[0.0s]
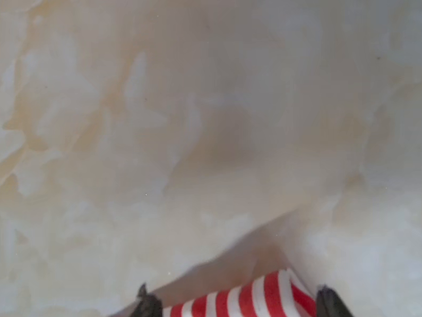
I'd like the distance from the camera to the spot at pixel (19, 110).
Maybe 14.2 centimeters.
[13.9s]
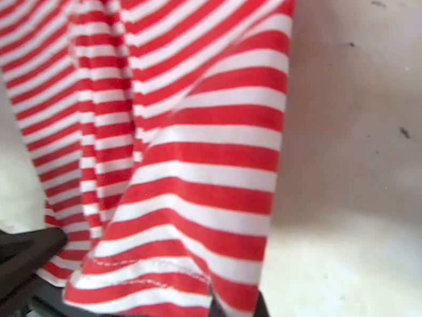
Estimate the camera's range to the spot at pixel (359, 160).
That's 11.1 centimeters.
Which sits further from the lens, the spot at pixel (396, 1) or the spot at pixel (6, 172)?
It's the spot at pixel (6, 172).
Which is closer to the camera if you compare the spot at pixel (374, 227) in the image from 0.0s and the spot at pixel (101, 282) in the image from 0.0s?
Pretty sure it's the spot at pixel (374, 227) in the image from 0.0s.
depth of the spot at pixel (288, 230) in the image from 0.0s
12.9 centimeters or so.
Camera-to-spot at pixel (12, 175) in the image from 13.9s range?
Roughly 29.3 centimeters from the viewpoint.
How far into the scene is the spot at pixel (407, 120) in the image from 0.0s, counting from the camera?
Estimated at 11.5 centimeters.
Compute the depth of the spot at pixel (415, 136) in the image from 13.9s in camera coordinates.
I'd estimate 9.8 centimeters.
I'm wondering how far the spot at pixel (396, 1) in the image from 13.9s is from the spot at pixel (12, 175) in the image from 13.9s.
Roughly 29.2 centimeters.
